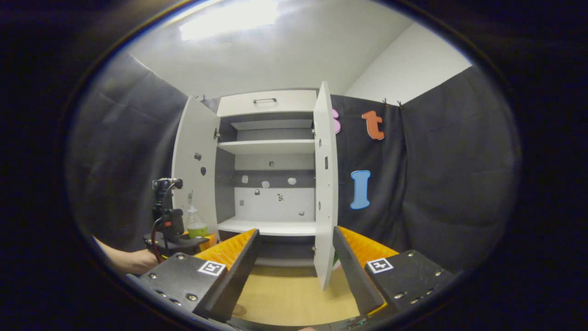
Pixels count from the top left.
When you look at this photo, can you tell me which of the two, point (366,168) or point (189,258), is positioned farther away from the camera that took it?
Point (366,168)
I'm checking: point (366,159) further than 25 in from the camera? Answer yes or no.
Yes
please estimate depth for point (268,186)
35.5 in
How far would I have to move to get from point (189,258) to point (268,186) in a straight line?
33.2 in
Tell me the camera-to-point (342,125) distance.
39.8 in
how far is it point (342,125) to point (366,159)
13.4 in
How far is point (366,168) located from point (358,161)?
3.7 in
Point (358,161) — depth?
39.7 in
